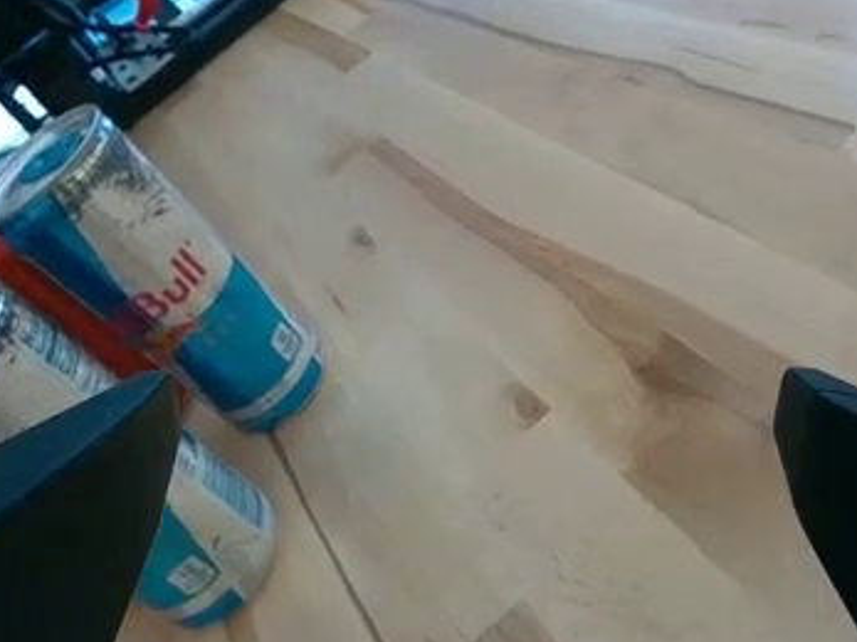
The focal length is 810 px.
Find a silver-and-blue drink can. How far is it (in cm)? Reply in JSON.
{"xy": [87, 208], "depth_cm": 25.1}
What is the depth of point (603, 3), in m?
0.427
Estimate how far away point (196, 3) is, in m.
0.749
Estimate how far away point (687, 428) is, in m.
0.237
